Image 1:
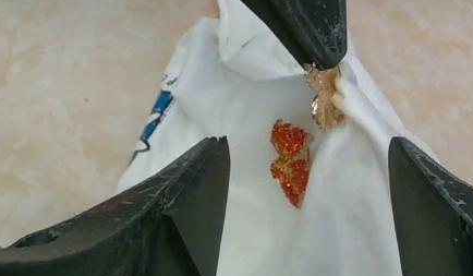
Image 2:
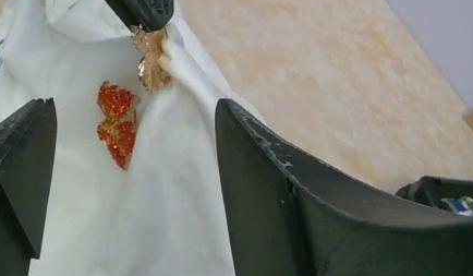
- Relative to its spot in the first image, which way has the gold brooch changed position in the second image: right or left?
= left
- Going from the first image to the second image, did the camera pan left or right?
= right
